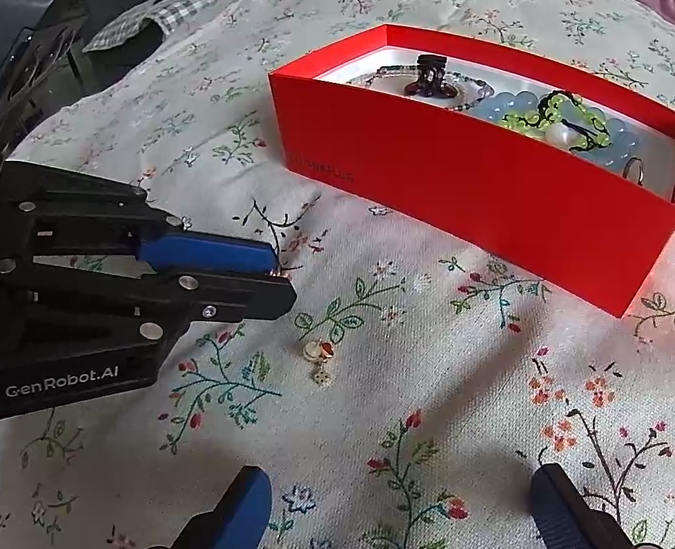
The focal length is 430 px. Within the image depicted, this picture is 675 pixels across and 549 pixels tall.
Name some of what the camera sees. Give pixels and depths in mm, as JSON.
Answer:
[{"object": "earring", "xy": [319, 351], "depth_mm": 147}, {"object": "red box", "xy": [470, 186], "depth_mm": 151}]

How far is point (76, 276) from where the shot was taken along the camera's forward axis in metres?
0.108

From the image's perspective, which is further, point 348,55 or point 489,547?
point 348,55

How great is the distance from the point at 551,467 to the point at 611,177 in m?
0.088

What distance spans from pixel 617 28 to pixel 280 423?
16.31 inches

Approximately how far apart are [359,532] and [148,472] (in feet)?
0.242

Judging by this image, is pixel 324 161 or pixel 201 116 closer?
pixel 324 161

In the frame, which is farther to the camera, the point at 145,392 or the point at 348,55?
the point at 348,55

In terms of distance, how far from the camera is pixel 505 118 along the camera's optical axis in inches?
6.28

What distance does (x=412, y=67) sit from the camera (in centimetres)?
21.0

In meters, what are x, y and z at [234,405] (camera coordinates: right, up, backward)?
(-0.037, -0.044, -0.139)

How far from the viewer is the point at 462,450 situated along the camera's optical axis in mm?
111

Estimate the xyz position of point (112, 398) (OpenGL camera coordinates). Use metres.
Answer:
(-0.089, -0.042, -0.143)

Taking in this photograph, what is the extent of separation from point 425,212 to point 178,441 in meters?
0.130

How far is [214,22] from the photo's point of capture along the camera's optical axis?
20.86 inches

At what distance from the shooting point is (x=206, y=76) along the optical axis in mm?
348

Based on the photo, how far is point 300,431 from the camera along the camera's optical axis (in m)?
0.129

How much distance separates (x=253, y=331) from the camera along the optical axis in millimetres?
159
